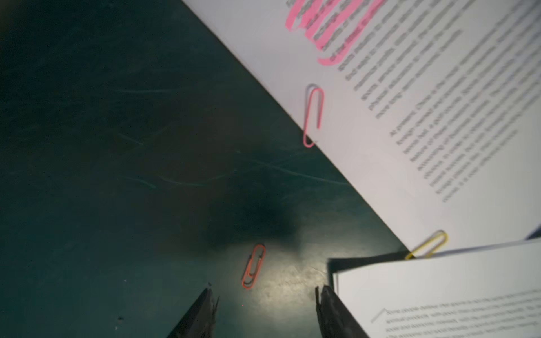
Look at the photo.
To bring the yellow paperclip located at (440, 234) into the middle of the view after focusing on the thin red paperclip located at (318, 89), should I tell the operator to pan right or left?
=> Right.
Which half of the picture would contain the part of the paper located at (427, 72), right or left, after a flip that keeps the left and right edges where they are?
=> Right.
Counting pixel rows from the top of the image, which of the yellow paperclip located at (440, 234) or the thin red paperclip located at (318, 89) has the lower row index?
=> The thin red paperclip.
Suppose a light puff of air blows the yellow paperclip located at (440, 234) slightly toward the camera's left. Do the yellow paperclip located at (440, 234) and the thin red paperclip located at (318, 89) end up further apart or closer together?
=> Closer together.
